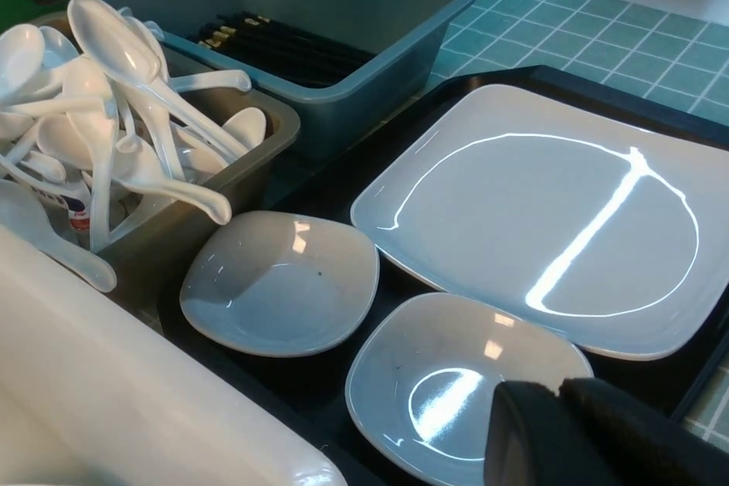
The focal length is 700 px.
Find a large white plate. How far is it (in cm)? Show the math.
Pixel: (562, 215)
Edges: (408, 148), (728, 279)
Span in pixels = √((728 − 408)² + (279 − 148)²) = 346 px
True span ≈ 25.1 cm
Depth = focal length × true span ÷ span in pixels = 700 × 25.1 ÷ 346 = 50.8 cm
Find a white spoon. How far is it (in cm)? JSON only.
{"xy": [16, 211], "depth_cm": 46.1}
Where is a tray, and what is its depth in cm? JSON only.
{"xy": [298, 381], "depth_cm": 44.1}
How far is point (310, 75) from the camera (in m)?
0.69
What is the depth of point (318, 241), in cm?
50.5
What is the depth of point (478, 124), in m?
0.61
